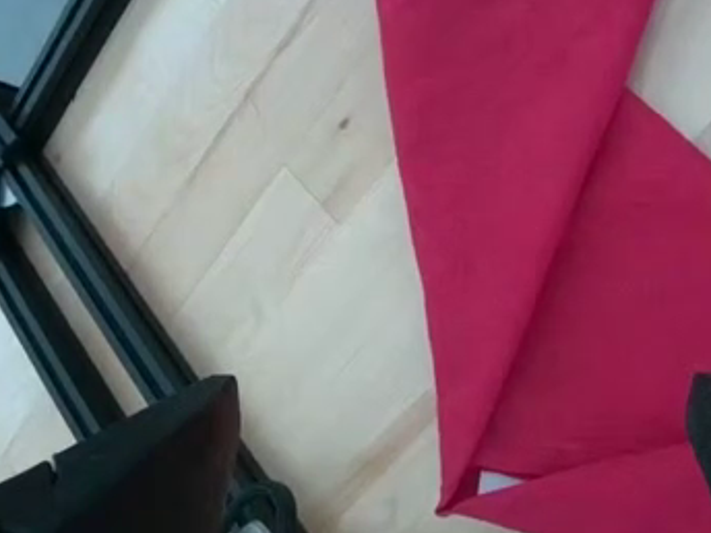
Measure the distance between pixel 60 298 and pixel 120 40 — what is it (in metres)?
0.16

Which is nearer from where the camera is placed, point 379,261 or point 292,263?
point 379,261

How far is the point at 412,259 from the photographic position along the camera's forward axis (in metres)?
0.29

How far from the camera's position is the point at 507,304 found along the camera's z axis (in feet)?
0.81

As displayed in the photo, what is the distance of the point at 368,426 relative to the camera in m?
0.30

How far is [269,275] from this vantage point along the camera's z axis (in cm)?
33.8

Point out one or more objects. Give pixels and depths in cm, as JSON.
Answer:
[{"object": "red cloth", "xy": [569, 226], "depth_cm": 24.7}]

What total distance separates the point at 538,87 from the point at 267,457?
0.695 ft

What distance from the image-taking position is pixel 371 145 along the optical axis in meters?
0.31

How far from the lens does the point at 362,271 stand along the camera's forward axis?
0.31 meters

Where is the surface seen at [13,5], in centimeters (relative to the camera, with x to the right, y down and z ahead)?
(-100.1, -76.8, 207.2)

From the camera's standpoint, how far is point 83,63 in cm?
42.3

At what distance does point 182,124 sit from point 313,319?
0.459 feet

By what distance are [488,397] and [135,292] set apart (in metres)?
0.22

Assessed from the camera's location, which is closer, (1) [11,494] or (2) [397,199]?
(1) [11,494]

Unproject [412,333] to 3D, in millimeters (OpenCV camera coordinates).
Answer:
(25, 30, 292)

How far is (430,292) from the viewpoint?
10.55 inches

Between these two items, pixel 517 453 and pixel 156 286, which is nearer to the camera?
pixel 517 453
